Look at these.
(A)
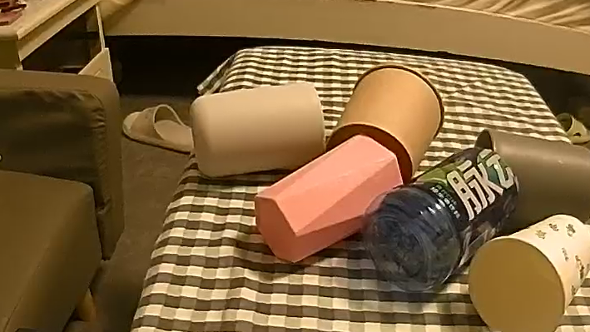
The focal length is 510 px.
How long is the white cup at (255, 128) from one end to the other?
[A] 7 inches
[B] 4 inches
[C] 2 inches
[B] 4 inches
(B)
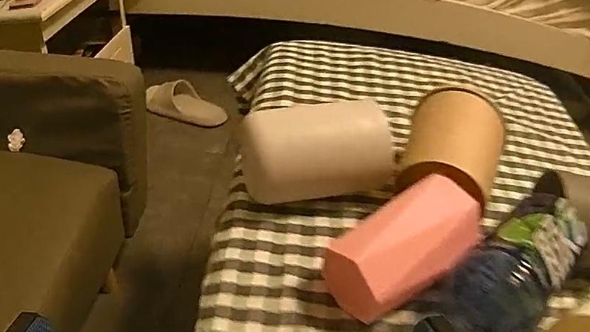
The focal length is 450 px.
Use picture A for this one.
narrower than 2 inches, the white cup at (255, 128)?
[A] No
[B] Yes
[A] No
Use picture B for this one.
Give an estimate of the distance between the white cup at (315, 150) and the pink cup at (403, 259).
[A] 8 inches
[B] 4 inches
[B] 4 inches
